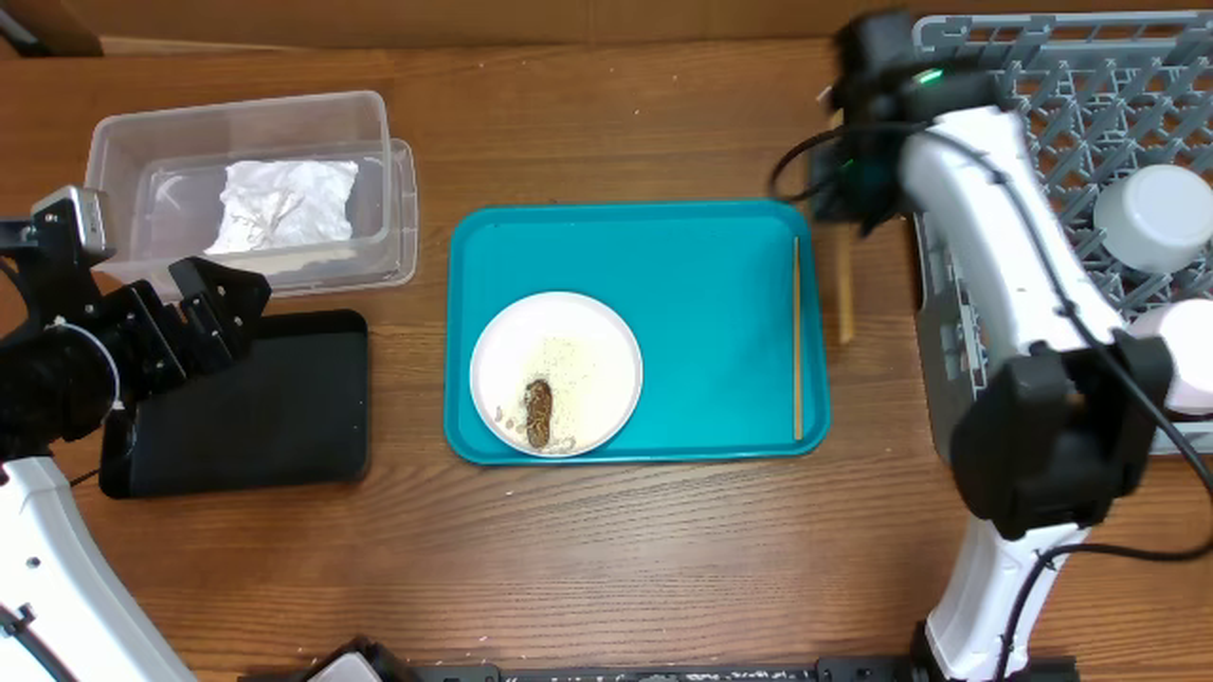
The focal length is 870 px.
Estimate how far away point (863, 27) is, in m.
0.656
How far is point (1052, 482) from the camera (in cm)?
50.5
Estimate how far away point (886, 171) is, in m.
0.661
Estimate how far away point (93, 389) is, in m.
0.479
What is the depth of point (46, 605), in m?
0.360
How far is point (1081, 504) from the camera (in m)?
0.523
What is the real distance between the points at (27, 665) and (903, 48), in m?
0.646
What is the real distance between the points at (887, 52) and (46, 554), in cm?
60.7
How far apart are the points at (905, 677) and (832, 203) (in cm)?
40.5
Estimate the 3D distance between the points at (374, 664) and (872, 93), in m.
0.576
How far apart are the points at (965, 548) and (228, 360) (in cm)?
50.6
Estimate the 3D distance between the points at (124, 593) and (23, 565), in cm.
5.1
